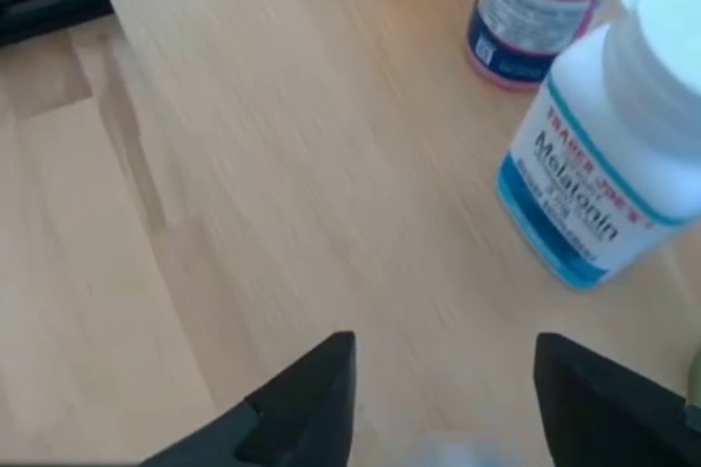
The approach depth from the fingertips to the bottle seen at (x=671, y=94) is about 0.6 centimeters.
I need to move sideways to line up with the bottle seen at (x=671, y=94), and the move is 4.0 centimeters right.
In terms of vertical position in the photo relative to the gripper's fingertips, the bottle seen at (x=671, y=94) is further up.
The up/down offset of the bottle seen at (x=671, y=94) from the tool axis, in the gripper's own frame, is 5.2 centimeters up.
